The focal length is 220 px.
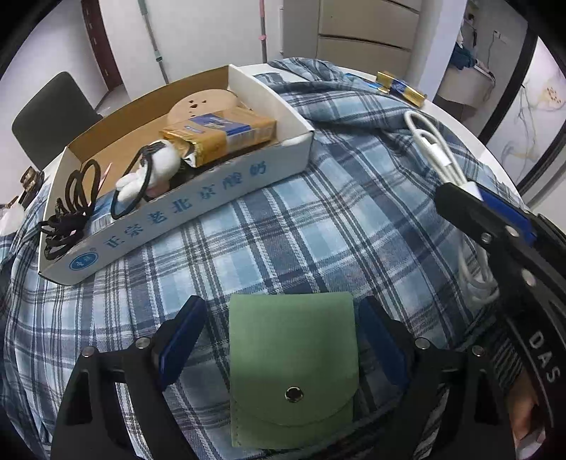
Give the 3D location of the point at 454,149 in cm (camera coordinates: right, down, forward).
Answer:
(16.1, -8.4, 14.4)

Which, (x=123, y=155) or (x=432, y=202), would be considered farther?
(x=123, y=155)

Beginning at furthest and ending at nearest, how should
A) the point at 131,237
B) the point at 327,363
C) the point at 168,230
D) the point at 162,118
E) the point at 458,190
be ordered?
the point at 162,118, the point at 168,230, the point at 131,237, the point at 327,363, the point at 458,190

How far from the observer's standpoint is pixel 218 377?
0.102 m

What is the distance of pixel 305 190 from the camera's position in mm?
162

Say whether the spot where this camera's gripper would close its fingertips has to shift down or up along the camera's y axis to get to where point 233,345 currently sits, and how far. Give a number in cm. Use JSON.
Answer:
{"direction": "down", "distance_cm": 2.2}

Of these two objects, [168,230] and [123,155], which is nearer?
[168,230]

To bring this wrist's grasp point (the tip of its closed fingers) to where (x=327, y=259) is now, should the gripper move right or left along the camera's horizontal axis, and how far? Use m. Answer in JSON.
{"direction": "right", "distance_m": 0.029}

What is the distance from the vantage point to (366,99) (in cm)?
16.9

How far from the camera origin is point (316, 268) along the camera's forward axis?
0.135 meters

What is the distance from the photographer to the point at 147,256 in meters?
0.137

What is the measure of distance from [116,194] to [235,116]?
4.54 inches

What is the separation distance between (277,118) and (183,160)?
0.283 feet

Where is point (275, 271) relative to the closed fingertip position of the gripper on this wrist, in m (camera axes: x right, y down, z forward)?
(-0.004, -0.015, 0.003)

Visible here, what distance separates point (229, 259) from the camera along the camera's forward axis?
0.137 metres

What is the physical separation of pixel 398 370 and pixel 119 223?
6.37 inches

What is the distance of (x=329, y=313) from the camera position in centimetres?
11.2

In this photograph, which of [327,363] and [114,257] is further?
[114,257]

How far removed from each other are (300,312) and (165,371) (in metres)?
0.075

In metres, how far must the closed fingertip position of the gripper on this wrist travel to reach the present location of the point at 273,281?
0.010

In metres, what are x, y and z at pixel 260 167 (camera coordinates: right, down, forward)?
(-0.015, -0.047, 0.139)

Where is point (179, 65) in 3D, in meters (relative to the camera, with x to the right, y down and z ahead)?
(-0.572, -0.964, 0.816)

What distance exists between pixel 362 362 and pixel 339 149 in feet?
0.566

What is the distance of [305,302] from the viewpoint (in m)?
0.115

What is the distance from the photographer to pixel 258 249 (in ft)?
0.461

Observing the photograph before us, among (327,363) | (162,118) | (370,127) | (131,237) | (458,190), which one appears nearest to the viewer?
(458,190)

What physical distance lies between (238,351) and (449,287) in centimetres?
15.2
